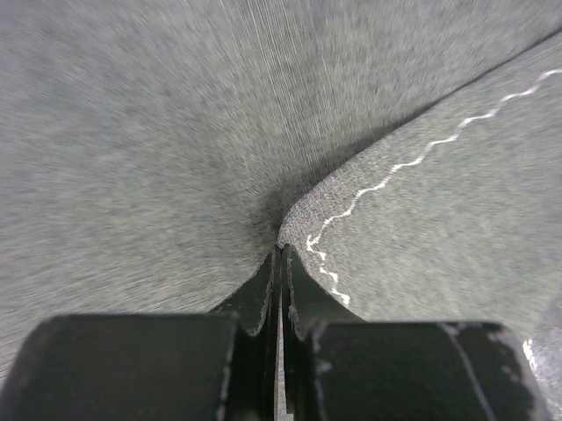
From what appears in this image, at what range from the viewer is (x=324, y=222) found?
0.581 feet

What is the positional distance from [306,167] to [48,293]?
144 mm

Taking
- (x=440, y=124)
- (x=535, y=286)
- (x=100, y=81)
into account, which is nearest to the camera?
(x=100, y=81)

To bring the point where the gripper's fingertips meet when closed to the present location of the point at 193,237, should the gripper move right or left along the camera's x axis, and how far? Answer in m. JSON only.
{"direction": "left", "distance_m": 0.045}

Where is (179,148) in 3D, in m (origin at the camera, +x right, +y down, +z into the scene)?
(-0.051, -0.030, 0.163)

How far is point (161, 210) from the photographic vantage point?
16.9cm

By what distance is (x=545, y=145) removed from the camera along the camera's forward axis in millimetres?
185

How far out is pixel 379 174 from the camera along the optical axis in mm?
176

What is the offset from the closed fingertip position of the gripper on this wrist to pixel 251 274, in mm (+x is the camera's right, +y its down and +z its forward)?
(-16, 14, 32)

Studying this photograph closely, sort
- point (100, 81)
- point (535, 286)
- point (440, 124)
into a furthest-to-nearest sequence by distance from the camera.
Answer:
point (535, 286) > point (440, 124) > point (100, 81)

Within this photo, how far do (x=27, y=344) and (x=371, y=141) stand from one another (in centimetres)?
16.3

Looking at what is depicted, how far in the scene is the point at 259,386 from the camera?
60 millimetres

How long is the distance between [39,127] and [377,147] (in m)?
0.159

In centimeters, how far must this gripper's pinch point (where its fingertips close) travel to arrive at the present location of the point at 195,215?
5.1

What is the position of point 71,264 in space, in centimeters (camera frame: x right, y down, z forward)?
(-10.6, 2.6, 16.9)

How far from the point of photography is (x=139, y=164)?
16.3 centimetres

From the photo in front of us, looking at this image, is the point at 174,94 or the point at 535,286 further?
the point at 535,286

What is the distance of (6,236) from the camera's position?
0.163 metres

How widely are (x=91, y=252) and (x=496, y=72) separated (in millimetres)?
223

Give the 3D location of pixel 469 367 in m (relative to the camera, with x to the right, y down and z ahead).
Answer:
(0.017, 0.014, 0.031)

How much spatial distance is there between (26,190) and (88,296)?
0.059 metres

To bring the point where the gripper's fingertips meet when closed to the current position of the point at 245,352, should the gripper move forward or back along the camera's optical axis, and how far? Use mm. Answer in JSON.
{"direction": "back", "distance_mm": 104}

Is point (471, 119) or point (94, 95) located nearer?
point (94, 95)

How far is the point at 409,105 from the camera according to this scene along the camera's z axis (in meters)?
0.172

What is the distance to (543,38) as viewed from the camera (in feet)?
0.565

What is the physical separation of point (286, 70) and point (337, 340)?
0.495 feet
